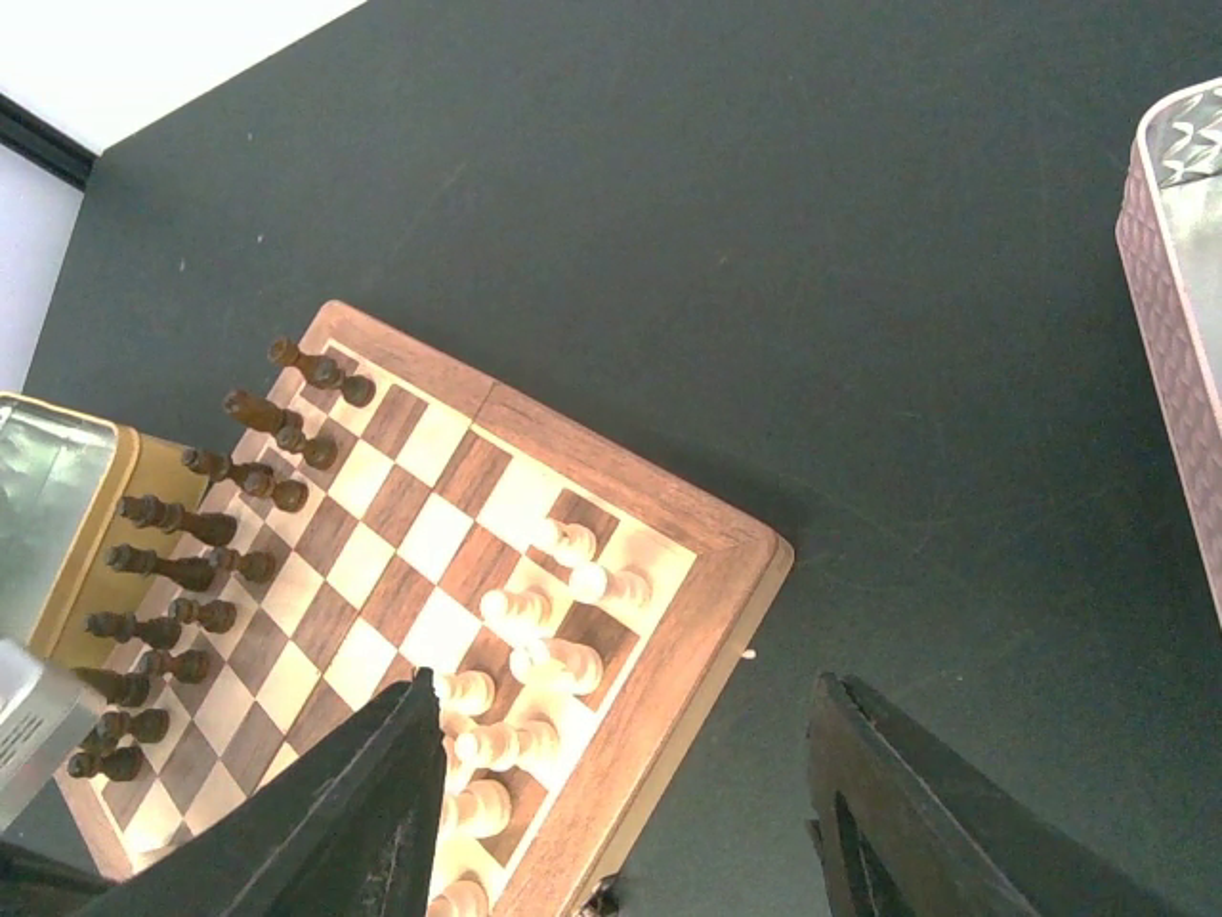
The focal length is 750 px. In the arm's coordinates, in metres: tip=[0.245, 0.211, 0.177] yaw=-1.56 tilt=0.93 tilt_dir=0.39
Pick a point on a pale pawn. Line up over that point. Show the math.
Pale pawn: pixel (468, 692)
Spot straight below the gripper: (862, 747)
Offset right in the image ≈ -0.127 m
Offset up in the image ≈ 0.018 m
Image right, in the arm's axes = (cos(yaw), sin(yaw)) = (cos(-1.56), sin(-1.56)) = (0.011, -1.000)
Image up, in the arm's axes = (-sin(yaw), cos(yaw)) = (1.000, 0.011)
Move = offset right * image right + offset up * image up = -0.127 * (0.011, -1.000) + 0.018 * (1.000, 0.011) = (0.017, 0.127) m
Goal = tip + move = (0.245, 0.211) + (0.017, 0.127) = (0.262, 0.338) m
Length of the move = sqrt(0.017^2 + 0.127^2) = 0.128 m
Lined up before the move (within 0.02 m)? 0.128 >= 0.02, so no
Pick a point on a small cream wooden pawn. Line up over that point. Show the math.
Small cream wooden pawn: pixel (482, 810)
Spot straight below the gripper: (862, 747)
Offset right in the image ≈ -0.119 m
Offset up in the image ≈ -0.020 m
Image right, in the arm's axes = (cos(yaw), sin(yaw)) = (cos(-1.56), sin(-1.56)) = (0.011, -1.000)
Image up, in the arm's axes = (-sin(yaw), cos(yaw)) = (1.000, 0.011)
Move = offset right * image right + offset up * image up = -0.119 * (0.011, -1.000) + (-0.020) * (1.000, 0.011) = (-0.021, 0.119) m
Goal = tip + move = (0.245, 0.211) + (-0.021, 0.119) = (0.224, 0.330) m
Length of the move = sqrt((-0.021)^2 + 0.119^2) = 0.121 m
Lined up before the move (within 0.02 m)? 0.121 >= 0.02, so no
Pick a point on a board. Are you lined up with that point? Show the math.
Board: pixel (455, 463)
Spot straight below the gripper: (862, 747)
Offset right in the image ≈ -0.150 m
Offset up in the image ≈ 0.115 m
Image right, in the arm's axes = (cos(yaw), sin(yaw)) = (cos(-1.56), sin(-1.56)) = (0.011, -1.000)
Image up, in the arm's axes = (-sin(yaw), cos(yaw)) = (1.000, 0.011)
Move = offset right * image right + offset up * image up = -0.150 * (0.011, -1.000) + 0.115 * (1.000, 0.011) = (0.113, 0.151) m
Goal = tip + move = (0.245, 0.211) + (0.113, 0.151) = (0.358, 0.362) m
Length of the move = sqrt(0.113^2 + 0.151^2) = 0.189 m
Lined up (within 0.02 m)? 0.189 >= 0.02, so no
